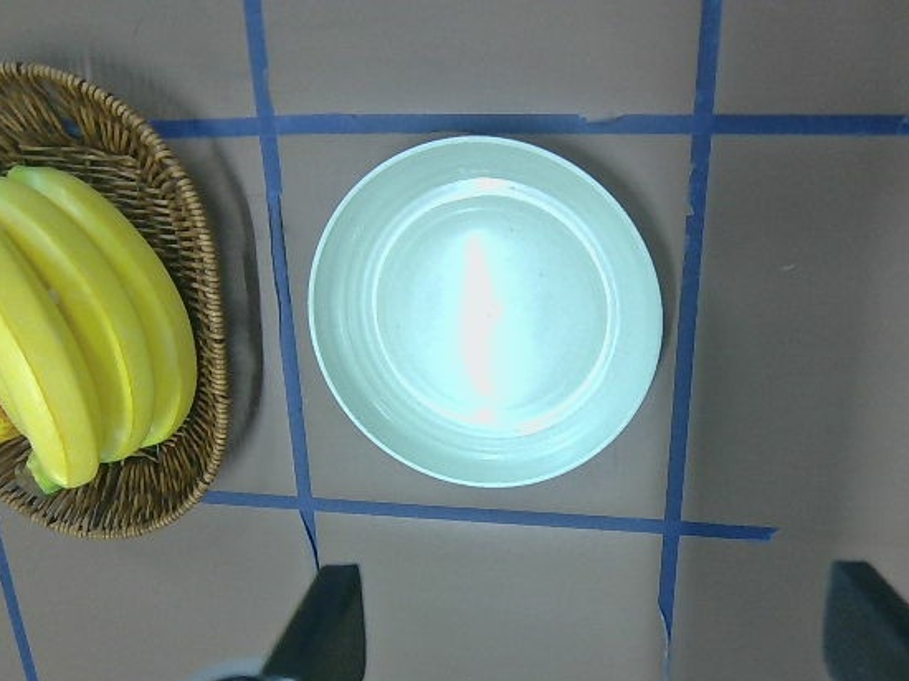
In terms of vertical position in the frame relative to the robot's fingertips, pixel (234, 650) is further down.
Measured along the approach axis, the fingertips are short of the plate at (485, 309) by 29.1 cm.
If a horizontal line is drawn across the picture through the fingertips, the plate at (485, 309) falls above it.
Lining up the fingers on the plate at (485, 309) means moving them 4.7 cm left and 2.8 cm up.
